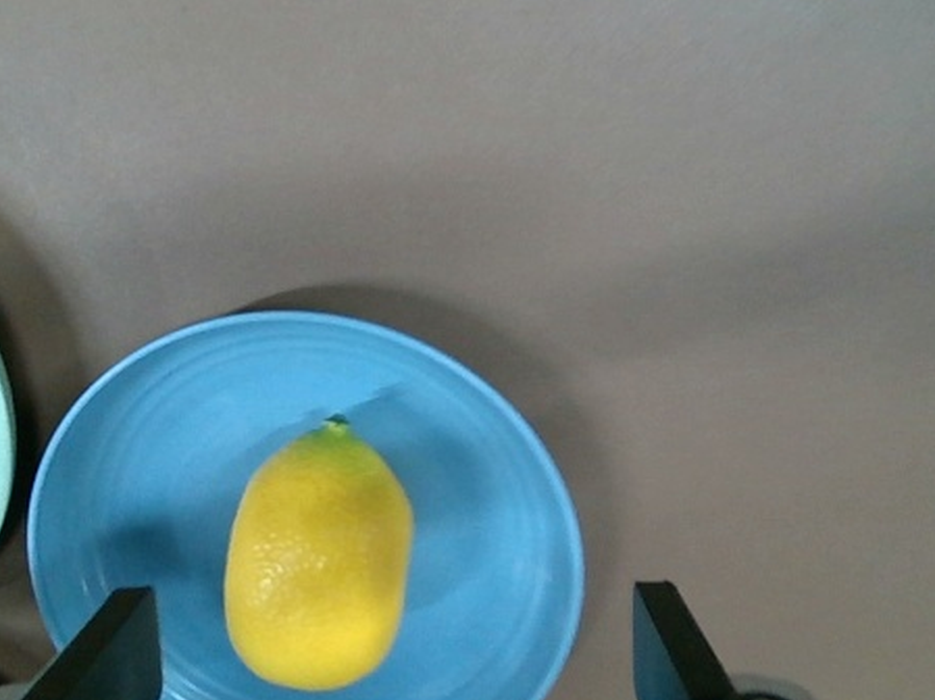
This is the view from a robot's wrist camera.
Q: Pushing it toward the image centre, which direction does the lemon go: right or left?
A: right
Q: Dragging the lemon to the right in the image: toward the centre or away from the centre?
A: toward the centre
